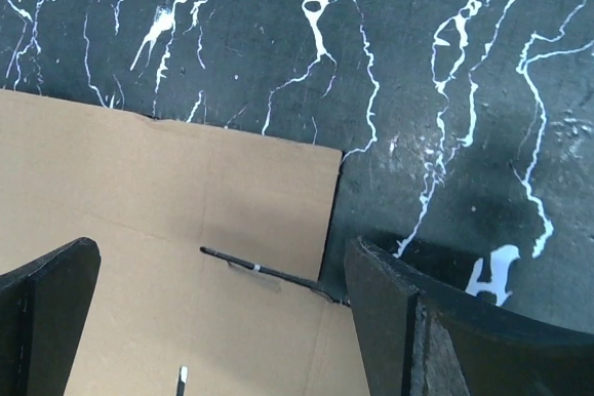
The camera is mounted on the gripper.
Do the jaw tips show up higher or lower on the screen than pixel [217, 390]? higher
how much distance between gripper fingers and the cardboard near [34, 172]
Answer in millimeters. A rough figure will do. 167
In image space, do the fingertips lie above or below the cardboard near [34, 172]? below
